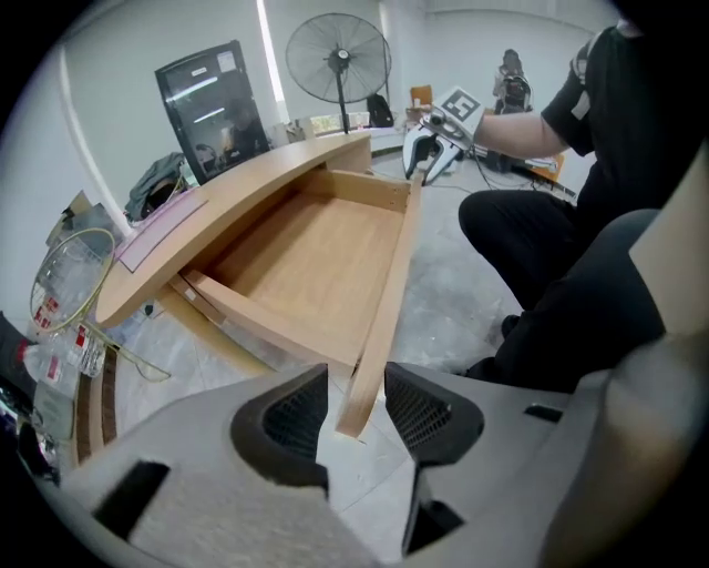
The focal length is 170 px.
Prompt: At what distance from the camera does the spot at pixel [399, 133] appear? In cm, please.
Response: It's roughly 204.0 centimetres from the lens.

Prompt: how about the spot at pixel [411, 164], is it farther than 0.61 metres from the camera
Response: No

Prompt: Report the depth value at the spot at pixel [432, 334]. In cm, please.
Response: 50.2 centimetres.

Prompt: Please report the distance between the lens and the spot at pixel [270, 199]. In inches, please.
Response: About 13.7 inches.

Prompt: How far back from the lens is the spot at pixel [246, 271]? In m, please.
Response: That's 0.239 metres.

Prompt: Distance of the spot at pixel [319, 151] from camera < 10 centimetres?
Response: No

